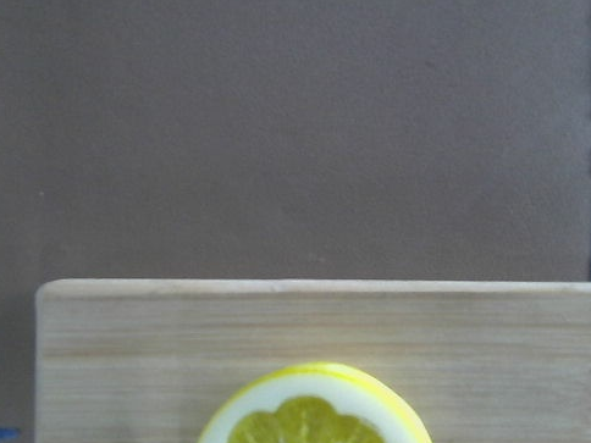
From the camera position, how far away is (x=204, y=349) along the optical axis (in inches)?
5.94

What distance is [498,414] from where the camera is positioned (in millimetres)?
154

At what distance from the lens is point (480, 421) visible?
0.505ft

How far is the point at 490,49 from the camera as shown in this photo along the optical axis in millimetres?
174

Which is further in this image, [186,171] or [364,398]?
[186,171]

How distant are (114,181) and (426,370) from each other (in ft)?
0.345

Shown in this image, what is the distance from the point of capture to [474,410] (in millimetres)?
154

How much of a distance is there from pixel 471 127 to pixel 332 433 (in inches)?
3.90

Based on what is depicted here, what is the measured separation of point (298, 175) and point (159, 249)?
0.155ft

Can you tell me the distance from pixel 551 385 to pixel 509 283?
0.097 ft

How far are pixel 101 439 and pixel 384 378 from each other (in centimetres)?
7.8

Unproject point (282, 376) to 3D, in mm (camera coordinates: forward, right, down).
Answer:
(135, -3, 37)

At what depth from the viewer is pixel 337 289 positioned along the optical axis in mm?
155

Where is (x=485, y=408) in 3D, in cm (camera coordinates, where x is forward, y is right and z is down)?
(15.4, 5.2, 5.1)

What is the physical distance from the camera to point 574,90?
6.89 inches

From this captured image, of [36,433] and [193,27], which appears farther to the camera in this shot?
[193,27]

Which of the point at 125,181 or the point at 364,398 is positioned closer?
the point at 364,398

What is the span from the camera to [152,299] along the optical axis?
15.1cm

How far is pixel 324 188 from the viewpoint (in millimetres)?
171

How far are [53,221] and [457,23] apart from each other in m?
0.135

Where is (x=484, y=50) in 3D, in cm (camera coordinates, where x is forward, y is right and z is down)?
(17.4, 5.7, -5.2)
